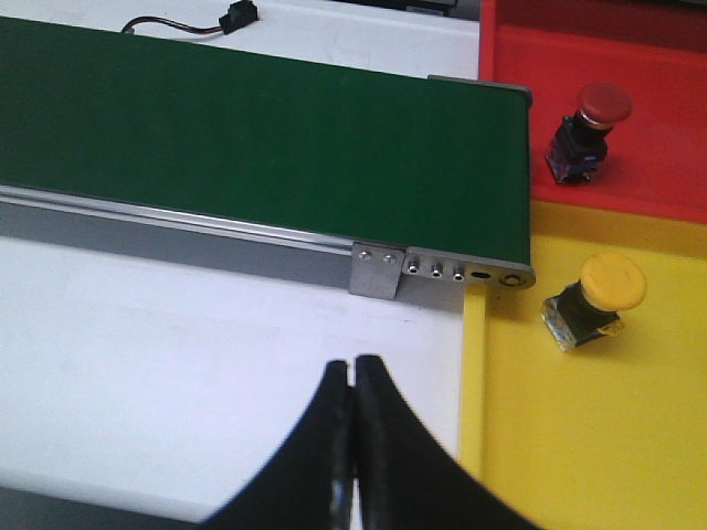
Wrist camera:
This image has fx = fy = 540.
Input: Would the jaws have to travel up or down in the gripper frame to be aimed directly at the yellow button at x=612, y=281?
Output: down
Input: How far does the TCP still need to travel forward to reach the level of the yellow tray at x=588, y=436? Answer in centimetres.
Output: 18.9 cm
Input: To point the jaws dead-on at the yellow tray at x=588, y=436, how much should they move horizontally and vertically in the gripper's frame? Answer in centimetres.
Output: right by 14.7 cm, down by 16.2 cm
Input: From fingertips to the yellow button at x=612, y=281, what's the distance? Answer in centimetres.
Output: 25.9 cm
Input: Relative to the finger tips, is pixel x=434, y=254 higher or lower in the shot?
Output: higher
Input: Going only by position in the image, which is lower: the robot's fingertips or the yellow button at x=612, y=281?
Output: the robot's fingertips
